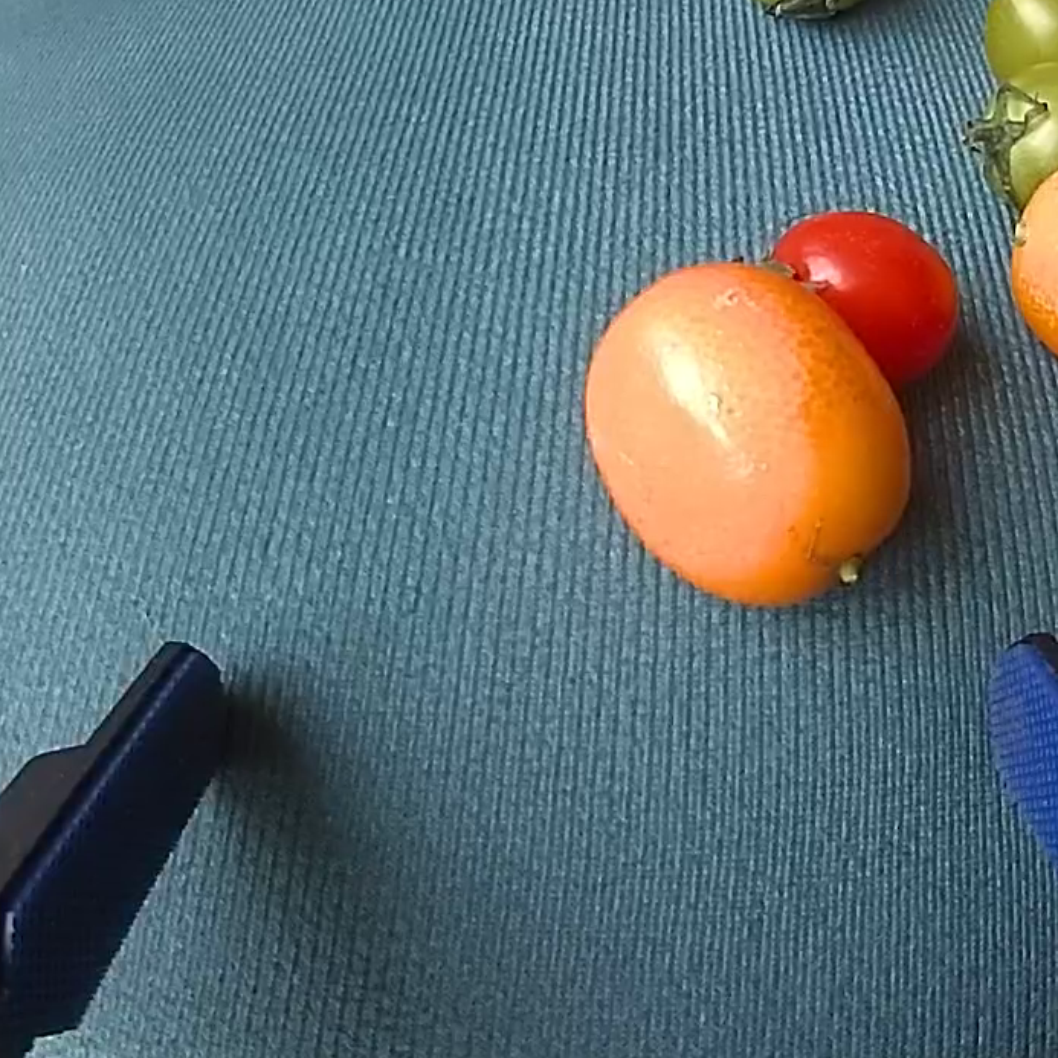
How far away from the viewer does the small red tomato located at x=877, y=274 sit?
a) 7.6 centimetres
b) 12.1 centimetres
b
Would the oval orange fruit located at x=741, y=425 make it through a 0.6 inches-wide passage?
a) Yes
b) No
b
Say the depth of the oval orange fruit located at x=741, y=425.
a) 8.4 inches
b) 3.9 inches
b
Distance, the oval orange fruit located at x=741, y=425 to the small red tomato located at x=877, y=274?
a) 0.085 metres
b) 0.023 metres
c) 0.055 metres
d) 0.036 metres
d
